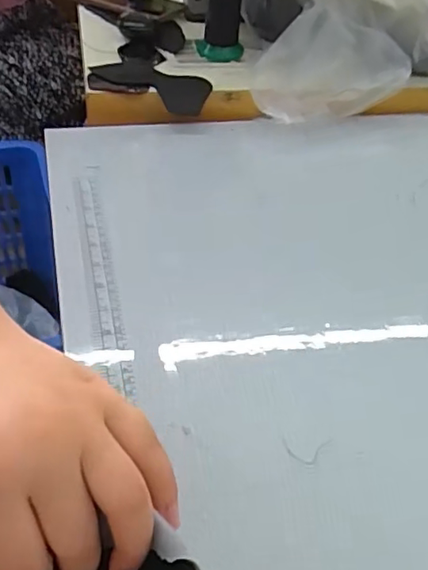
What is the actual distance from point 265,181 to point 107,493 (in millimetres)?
509

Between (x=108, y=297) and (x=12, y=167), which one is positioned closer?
(x=108, y=297)

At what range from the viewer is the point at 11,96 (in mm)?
1044

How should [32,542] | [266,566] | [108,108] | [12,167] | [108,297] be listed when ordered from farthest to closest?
[12,167], [108,108], [108,297], [266,566], [32,542]

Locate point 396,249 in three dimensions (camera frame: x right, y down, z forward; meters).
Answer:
(0.223, -0.044, 0.698)

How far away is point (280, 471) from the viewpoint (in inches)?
15.04

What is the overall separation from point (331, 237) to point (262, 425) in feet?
1.194

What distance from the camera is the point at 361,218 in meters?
0.686

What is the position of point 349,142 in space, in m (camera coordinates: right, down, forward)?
(0.158, -0.166, 0.659)

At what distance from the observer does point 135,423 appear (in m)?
0.231

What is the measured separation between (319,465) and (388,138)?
1.417 feet

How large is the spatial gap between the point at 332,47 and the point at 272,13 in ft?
0.379

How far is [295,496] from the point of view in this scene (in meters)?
0.374

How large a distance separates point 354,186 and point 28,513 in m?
0.559

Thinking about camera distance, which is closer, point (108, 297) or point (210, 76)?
point (108, 297)

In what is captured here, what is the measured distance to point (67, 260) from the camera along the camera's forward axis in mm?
536

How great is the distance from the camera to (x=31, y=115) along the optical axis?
106.6cm

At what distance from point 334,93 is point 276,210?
15.5cm

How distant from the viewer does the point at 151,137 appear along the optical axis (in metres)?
0.637

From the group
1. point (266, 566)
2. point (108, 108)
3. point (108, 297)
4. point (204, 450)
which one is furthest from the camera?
point (108, 108)

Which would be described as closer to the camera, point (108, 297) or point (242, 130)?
point (108, 297)

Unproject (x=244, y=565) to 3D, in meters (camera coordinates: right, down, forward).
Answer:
(0.018, 0.169, 0.343)

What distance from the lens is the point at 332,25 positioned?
2.256 ft
